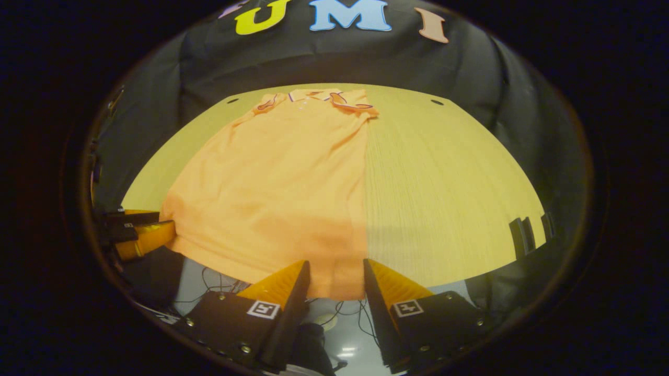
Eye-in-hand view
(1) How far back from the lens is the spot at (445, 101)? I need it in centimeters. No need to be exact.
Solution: 50 cm
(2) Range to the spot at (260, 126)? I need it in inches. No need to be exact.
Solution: 12 in
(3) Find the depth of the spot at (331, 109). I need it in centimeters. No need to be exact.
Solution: 35 cm
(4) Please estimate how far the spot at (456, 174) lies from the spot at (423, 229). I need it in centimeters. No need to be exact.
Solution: 14 cm
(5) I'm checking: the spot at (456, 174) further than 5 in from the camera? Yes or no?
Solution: yes
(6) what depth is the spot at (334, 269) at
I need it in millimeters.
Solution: 138 mm
